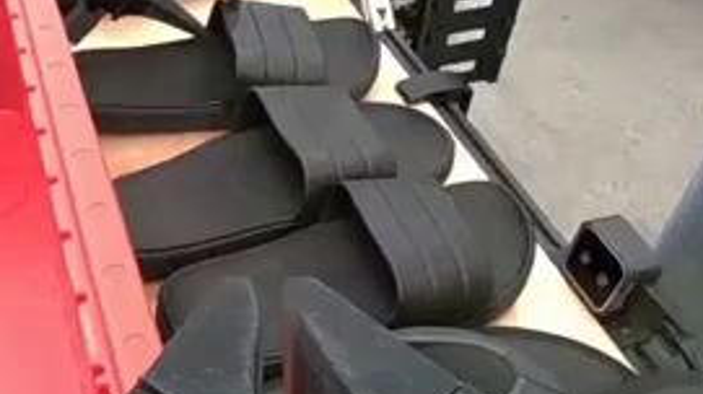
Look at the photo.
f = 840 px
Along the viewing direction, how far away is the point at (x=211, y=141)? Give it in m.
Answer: 0.620 m
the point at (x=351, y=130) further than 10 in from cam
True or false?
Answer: true
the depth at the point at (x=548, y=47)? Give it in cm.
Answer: 237.7 cm
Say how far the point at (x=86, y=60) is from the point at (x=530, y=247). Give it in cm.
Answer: 37.2 cm
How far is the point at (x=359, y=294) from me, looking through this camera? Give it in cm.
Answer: 53.3 cm
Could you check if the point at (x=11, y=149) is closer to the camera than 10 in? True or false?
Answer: false
